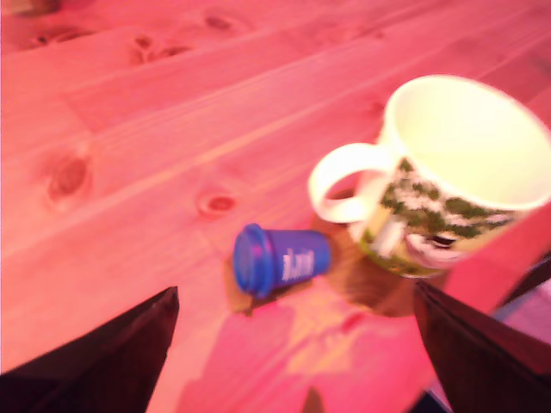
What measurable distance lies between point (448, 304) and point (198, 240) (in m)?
0.138

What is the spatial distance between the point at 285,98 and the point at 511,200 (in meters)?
0.169

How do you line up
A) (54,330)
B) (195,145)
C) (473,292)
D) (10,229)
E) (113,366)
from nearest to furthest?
(113,366) < (54,330) < (10,229) < (473,292) < (195,145)

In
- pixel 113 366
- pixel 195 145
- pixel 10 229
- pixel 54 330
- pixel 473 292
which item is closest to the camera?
pixel 113 366

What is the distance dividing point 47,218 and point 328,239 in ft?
0.497

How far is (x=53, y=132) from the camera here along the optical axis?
23.5cm

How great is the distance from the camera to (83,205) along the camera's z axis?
211 millimetres

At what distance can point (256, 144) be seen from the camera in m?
0.260

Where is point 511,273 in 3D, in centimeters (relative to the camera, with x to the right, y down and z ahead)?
(14.1, 3.8, 23.5)

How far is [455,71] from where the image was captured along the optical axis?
0.353 metres

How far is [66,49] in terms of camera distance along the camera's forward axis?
27.8 centimetres

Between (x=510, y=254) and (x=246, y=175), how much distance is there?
17.2 centimetres

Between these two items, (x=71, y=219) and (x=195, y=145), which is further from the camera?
(x=195, y=145)

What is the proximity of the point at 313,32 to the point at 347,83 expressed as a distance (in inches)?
2.73

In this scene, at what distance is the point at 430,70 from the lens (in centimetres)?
34.7

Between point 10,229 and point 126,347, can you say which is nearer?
point 126,347

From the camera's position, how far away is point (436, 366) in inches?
4.36

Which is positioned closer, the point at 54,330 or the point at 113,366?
the point at 113,366

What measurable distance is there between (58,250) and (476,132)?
8.89 inches

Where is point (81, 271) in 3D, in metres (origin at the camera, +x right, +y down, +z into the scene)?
(-0.096, 0.030, 0.191)

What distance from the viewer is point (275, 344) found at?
18.7 centimetres

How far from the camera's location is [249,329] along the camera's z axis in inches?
7.43

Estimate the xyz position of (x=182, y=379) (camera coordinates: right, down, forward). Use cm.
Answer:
(-4.2, 7.4, 17.2)
